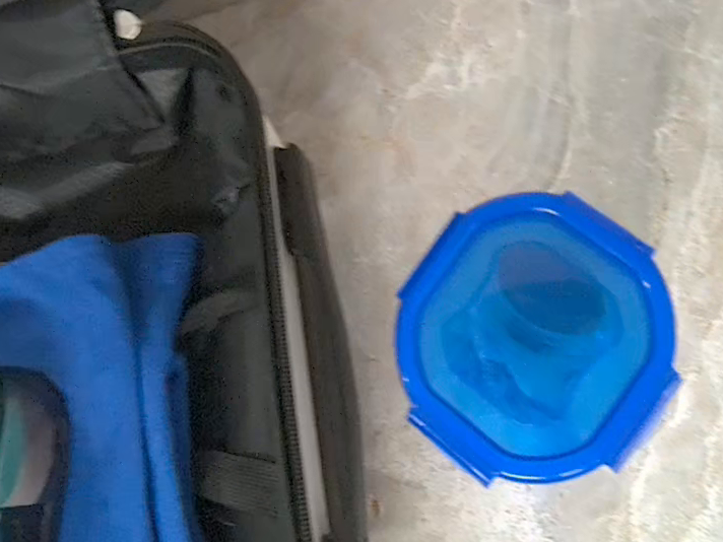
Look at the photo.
The photo places the spot at column 258, row 197 at a depth of 30 cm.
From the viewpoint of this photo, the spot at column 593, row 454 is 20 cm away.
The distance separating the spot at column 415, row 153 and the spot at column 294, row 313 is roughly 14 cm.
The range from the camera to the spot at column 12, row 297 is 35 cm.
Looking through the camera, the spot at column 285, row 241 is about 31 cm away.
